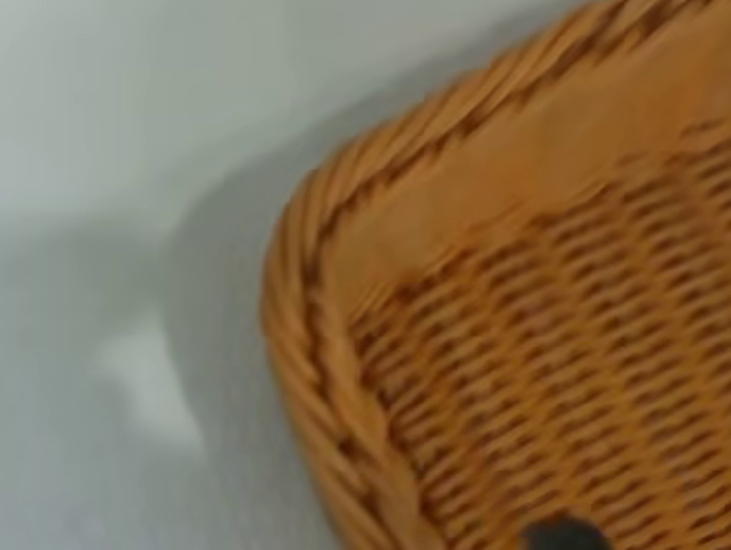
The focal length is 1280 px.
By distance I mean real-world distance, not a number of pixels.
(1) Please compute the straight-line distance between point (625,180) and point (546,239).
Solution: 1.1 inches
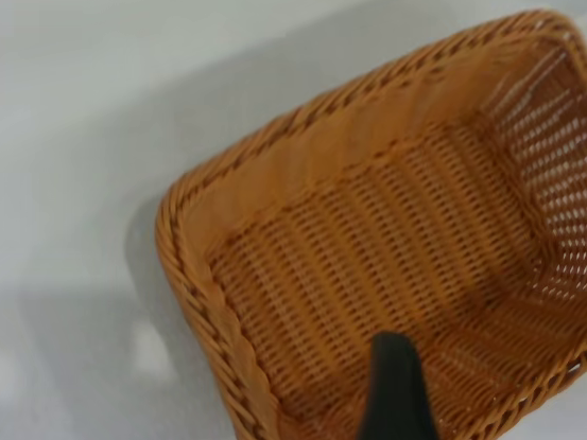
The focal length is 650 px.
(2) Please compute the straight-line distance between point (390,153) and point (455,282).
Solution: 4.0 inches
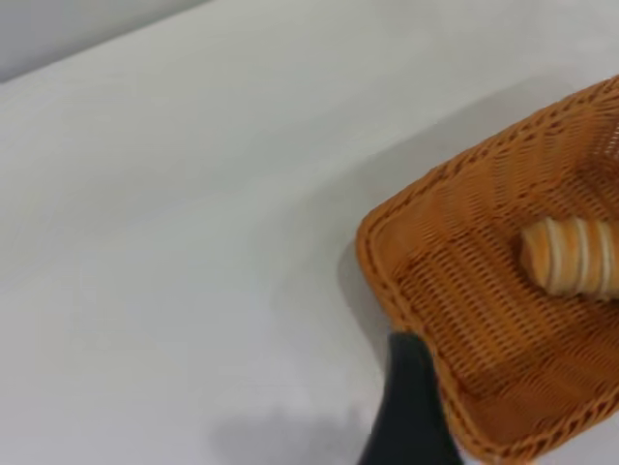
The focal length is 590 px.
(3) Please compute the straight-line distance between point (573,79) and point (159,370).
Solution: 18.5 inches
